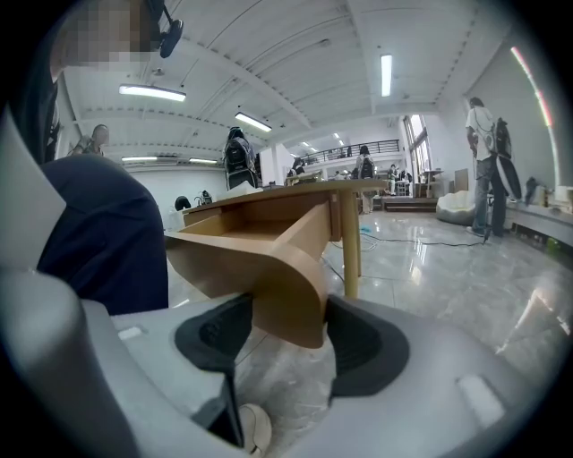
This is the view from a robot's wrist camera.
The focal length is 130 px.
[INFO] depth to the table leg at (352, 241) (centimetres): 30
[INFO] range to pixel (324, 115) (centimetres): 329
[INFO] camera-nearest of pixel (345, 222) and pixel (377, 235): pixel (345, 222)
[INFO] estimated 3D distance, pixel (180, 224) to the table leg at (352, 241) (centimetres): 333
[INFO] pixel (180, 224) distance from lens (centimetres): 251
